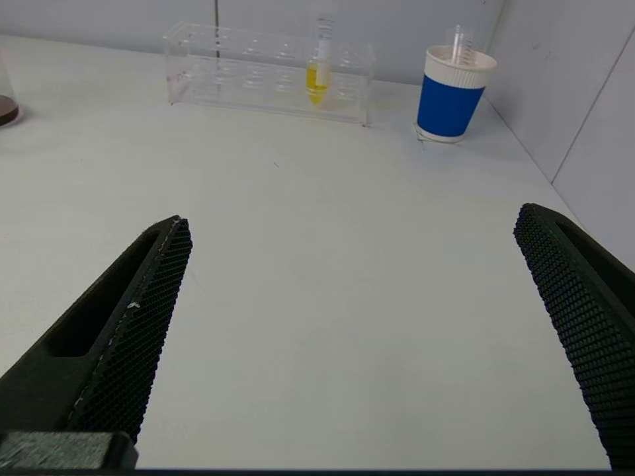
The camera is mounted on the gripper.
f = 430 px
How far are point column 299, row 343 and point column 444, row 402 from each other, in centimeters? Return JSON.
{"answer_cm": 8.9}
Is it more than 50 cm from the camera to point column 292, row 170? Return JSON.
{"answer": false}
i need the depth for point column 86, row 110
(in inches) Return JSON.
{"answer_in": 18.5}
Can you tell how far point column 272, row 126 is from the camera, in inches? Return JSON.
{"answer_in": 19.3}
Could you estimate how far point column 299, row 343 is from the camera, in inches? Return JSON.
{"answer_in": 10.3}
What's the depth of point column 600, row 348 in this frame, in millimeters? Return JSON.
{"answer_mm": 85}
